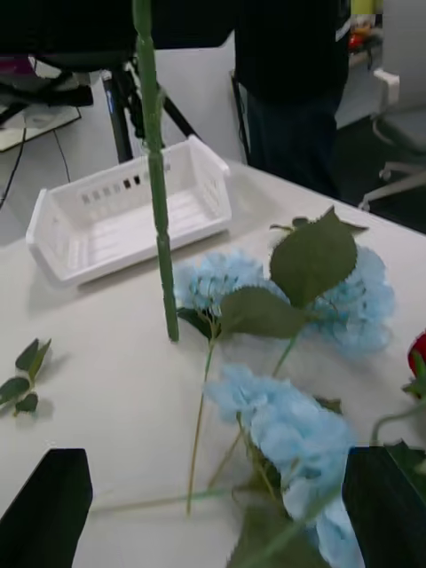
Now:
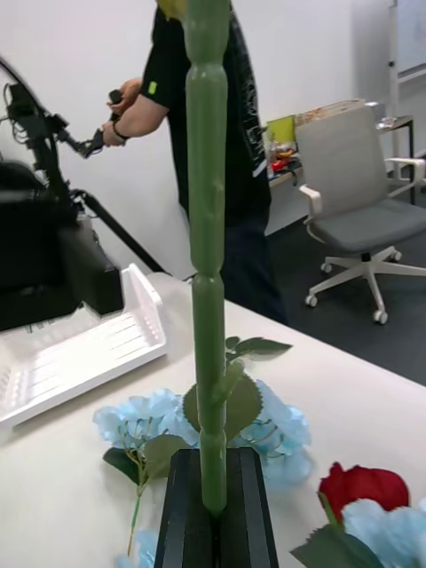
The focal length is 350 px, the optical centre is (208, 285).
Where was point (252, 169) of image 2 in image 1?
[336, 28]
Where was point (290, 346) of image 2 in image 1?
[365, 229]
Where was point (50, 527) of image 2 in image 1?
[124, 367]
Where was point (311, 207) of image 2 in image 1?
[385, 96]
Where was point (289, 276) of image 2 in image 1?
[342, 181]
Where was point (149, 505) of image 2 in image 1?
[219, 357]
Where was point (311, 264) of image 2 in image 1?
[368, 170]
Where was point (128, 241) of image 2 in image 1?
[179, 121]
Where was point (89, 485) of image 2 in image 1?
[158, 338]
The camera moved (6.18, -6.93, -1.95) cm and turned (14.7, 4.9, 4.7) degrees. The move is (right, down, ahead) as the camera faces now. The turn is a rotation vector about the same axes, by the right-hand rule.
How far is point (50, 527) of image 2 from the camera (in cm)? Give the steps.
Match in image 1: (124, 367)
Lens distortion: too large to triangulate
Depth ≈ 43.1 cm
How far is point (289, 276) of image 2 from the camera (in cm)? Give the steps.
Match in image 1: (342, 181)
Lens distortion: small
With the camera's turn undone = (342, 181) rotated by (-14.7, -4.9, -4.7) degrees = (299, 267)
Parallax in x = 299 − 289 = 10 px
Pixels from centre = 299 − 208 = 91 px
Depth = (focal length × move right − pixels from centre × move ahead) / parallax = (350 × 6.18 − 91 × (-1.95)) / 10 = (2163 − (-177.45)) / 10 = 2340.45 / 10 = 234.0 cm
